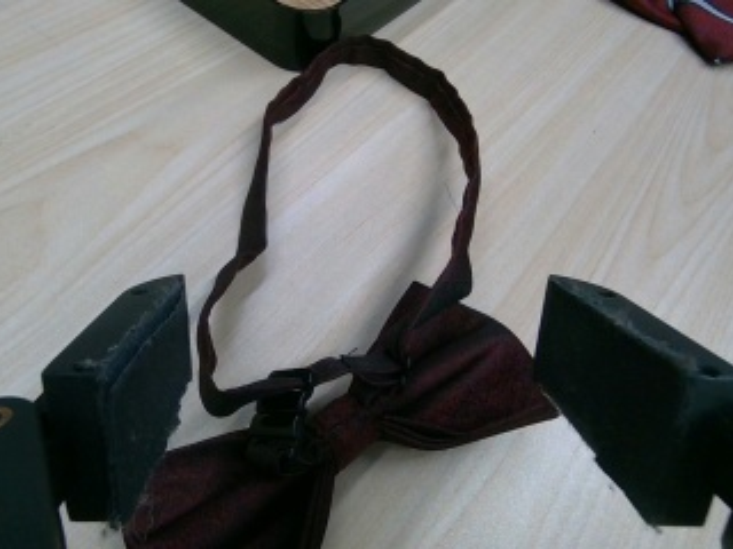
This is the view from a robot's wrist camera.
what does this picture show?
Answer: a dark maroon bow tie with a looped neck strap on a light wood-look table, between the two fingers of a gripper.
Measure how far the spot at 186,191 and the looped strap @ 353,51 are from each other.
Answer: approx 10.6cm
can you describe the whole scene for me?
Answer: a dark red bow tie lies on a pale wood-grain table, with its neck strap looped out above it. two dark gripper fingers with worn pads reach in from the left and right. at the top there's part of a dark, shiny object, and some red fabric with a light stripe sits in the upper right corner.
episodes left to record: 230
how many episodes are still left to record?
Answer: 230 episodes
